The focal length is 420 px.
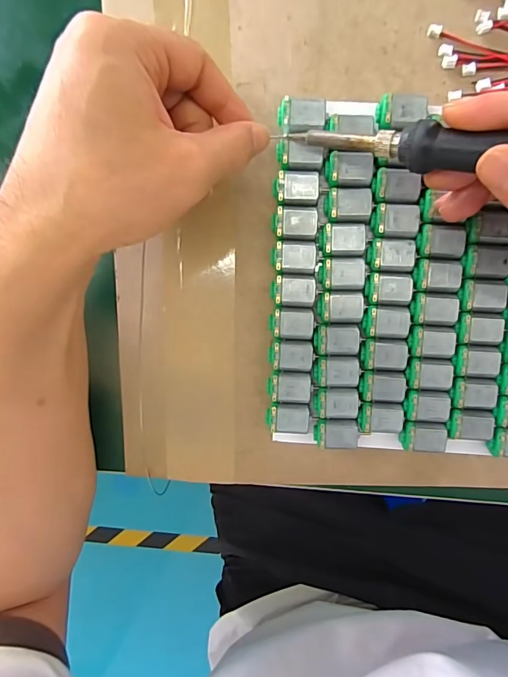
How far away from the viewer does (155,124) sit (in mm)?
177

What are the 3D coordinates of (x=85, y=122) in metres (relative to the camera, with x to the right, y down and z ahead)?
(-0.062, -0.081, 0.169)

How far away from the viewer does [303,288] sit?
0.810 feet

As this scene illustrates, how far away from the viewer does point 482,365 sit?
23.7 centimetres

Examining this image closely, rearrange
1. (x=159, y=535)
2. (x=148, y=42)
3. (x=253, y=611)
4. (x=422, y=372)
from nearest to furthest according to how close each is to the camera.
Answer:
(x=148, y=42) < (x=422, y=372) < (x=253, y=611) < (x=159, y=535)

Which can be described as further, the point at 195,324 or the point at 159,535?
the point at 159,535

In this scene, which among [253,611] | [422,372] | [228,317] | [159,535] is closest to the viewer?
[422,372]

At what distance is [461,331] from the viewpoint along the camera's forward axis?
0.238m

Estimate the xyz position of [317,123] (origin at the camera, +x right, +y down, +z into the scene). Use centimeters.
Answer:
(3.6, -11.9, 23.9)

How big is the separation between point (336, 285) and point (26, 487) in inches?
7.78

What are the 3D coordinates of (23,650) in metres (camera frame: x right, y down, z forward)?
(-0.128, 0.176, 0.242)

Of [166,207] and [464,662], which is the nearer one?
[166,207]

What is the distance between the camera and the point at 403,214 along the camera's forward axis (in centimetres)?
23.6

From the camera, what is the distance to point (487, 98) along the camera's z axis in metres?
0.168

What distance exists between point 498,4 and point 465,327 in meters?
0.179

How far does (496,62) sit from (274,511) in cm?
42.6

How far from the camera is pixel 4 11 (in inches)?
10.85

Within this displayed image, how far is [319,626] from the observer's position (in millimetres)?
320

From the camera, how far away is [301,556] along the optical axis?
0.427 metres

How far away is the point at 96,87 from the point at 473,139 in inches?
6.04

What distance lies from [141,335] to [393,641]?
315mm

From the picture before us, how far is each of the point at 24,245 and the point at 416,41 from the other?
23.6 cm

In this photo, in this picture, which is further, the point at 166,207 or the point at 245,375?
the point at 245,375
